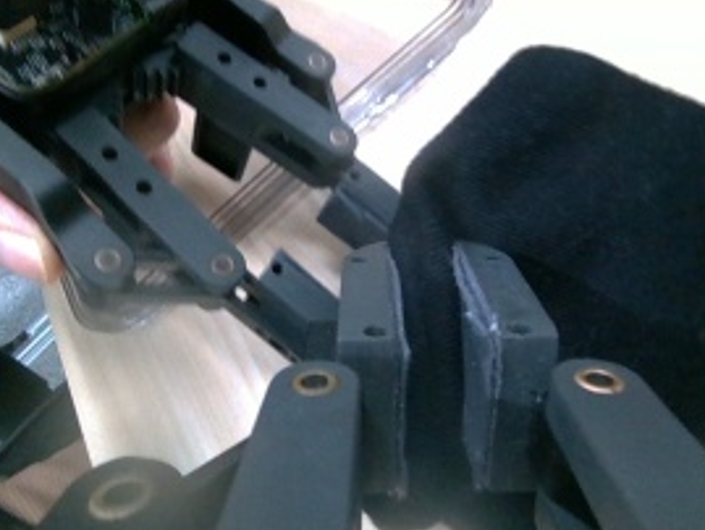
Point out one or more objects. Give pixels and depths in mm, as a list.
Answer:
- black sock [617,205]: 83 mm

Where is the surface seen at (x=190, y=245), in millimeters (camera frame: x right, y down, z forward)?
(-34, -4, 119)

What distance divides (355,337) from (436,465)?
0.031 metres

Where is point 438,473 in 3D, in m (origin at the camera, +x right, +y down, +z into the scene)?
(0.014, 0.034, 0.092)

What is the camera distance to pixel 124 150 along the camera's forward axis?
124mm

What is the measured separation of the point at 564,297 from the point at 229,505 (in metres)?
0.056

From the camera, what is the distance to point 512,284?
8.1 centimetres

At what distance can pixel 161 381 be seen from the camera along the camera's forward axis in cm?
18.3

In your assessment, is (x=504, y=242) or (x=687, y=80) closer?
(x=504, y=242)

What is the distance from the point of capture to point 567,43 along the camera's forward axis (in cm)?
18.0

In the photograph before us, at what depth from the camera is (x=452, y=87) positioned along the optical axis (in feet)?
0.630

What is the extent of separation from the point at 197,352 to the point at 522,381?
0.429 ft

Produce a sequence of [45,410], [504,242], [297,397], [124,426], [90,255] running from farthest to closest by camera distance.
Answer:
[45,410]
[124,426]
[90,255]
[504,242]
[297,397]

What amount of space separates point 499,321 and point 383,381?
17mm

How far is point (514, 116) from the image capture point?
0.087 meters

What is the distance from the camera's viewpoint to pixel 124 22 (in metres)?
0.129

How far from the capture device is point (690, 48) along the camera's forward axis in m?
0.158

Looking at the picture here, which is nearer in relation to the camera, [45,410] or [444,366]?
[444,366]
